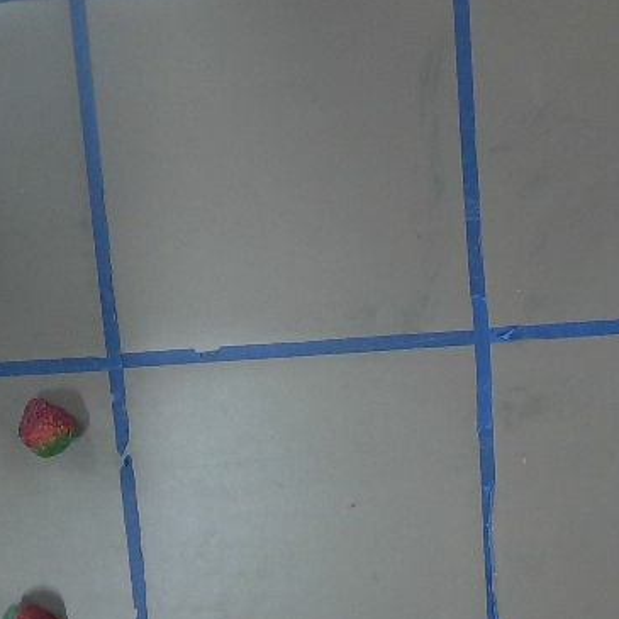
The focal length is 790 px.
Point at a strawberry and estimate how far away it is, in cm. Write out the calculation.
Position in the image: (46, 429)
Edges: (22, 417), (68, 442)
Size in the image = √((68 − 22)² + (442 − 417)²) = 52 px
Real size ≈ 3.2 cm
Depth = focal length × real size / size in the image = 790 × 3.2 / 52 = 48.6 cm
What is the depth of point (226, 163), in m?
0.505
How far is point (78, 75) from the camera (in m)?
0.499
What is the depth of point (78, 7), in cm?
49.4
